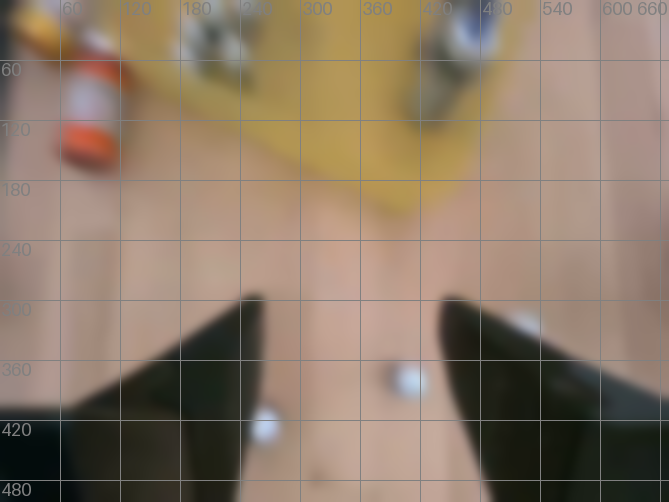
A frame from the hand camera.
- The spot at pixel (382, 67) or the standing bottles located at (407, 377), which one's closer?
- The standing bottles located at (407, 377).
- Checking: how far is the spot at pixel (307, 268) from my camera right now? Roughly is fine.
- 13 inches.
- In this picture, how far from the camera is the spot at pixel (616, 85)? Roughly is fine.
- 15 inches.
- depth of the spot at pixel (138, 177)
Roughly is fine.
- 13 inches.
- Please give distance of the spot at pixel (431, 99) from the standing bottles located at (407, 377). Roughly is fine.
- 7 inches.
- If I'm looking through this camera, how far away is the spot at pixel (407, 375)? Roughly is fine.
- 11 inches.
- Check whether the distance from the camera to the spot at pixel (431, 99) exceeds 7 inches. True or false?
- True.
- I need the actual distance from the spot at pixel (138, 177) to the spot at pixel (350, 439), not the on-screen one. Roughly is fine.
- 9 inches.
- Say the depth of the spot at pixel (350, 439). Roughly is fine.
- 12 inches.
